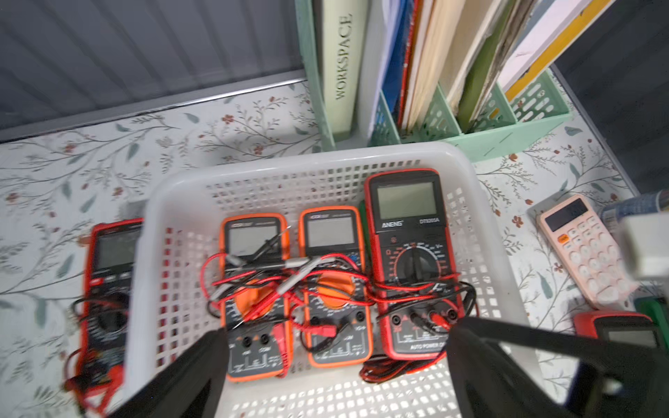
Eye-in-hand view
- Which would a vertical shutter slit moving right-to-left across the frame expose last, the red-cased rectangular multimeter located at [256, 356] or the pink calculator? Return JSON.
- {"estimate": "the red-cased rectangular multimeter"}
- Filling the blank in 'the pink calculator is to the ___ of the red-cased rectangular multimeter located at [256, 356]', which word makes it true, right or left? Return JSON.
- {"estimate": "right"}
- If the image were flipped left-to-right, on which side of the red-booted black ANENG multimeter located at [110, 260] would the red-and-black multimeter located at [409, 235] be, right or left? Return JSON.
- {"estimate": "left"}
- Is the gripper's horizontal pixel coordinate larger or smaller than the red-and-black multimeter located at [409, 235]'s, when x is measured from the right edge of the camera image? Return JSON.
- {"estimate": "larger"}
